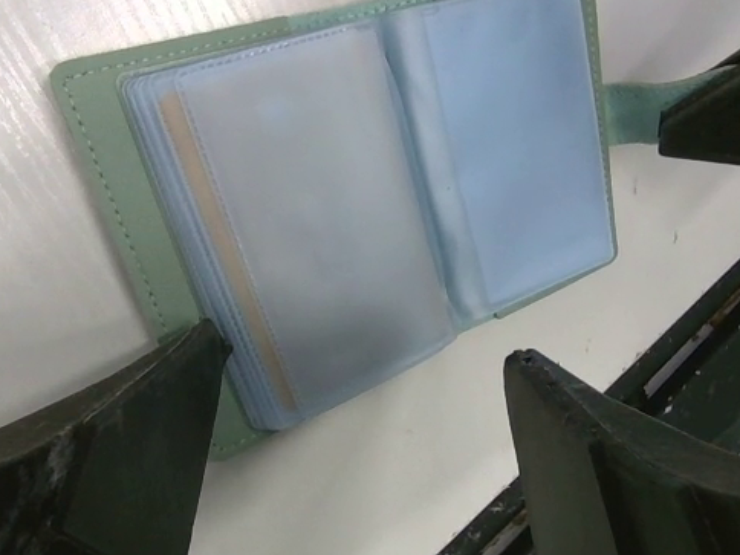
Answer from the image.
Which is nearer to the camera, would you say: the card holder at 353,190 or the white table at 17,6?
the white table
From the camera, how far is the golden-tan card at 223,282?
15 cm
Okay, pixel 701,208 versus pixel 48,213: which one's closer to the camera?
pixel 48,213
Pixel 266,390 or pixel 577,384: which one is nearer the camera?
pixel 577,384
Checking: how far is pixel 500,396 from my camera right now?
21 cm
how far away is pixel 317,223 from the camera in this shot
16 cm
